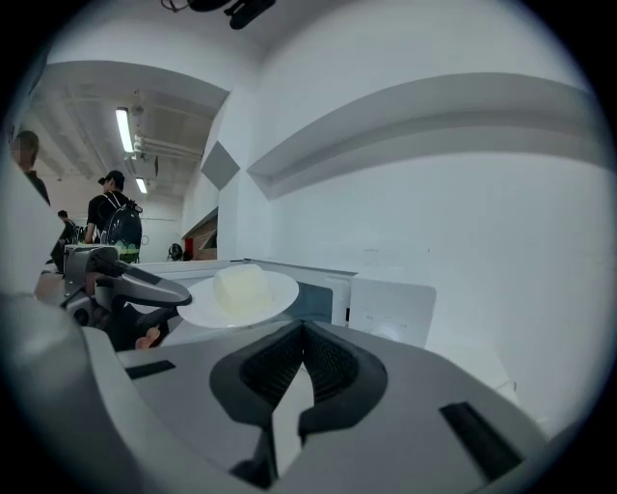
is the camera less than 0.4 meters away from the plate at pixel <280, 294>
Yes

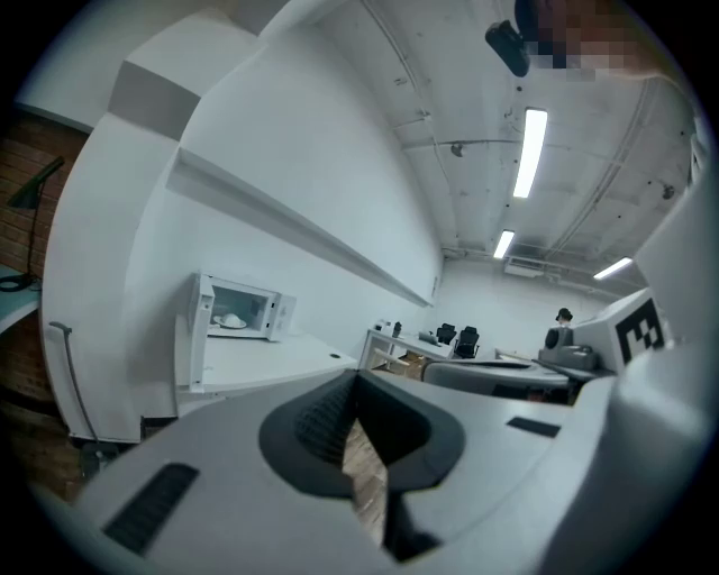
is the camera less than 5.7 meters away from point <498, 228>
Yes

